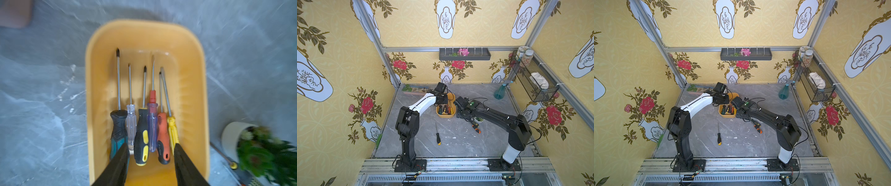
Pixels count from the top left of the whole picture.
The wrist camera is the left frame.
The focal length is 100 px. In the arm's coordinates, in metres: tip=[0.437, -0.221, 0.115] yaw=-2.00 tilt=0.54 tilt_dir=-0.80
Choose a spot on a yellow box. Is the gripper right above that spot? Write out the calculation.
Yellow box: pixel (91, 129)
Where the gripper would land: (138, 123)
Error right in the picture: about -0.061 m
Error up in the picture: about 0.008 m, after correcting for the viewing angle (in raw pixels, the point is below the landing spot)
Picture right, in the arm's axes = (cos(yaw), sin(yaw)) = (cos(-2.00), sin(-2.00)) = (-0.416, -0.909)
Picture up, in the arm's axes = (-sin(yaw), cos(yaw)) = (0.909, -0.416)
Move = error right * picture right + error up * picture up = -0.061 * (-0.416, -0.909) + 0.008 * (0.909, -0.416) = (0.033, 0.052) m
New position = tip + move = (0.437, -0.221) + (0.033, 0.052) = (0.470, -0.169) m
Distance to move = sqrt(0.033^2 + 0.052^2) = 0.062 m
Lined up (within 0.02 m)? 0.062 >= 0.02, so no
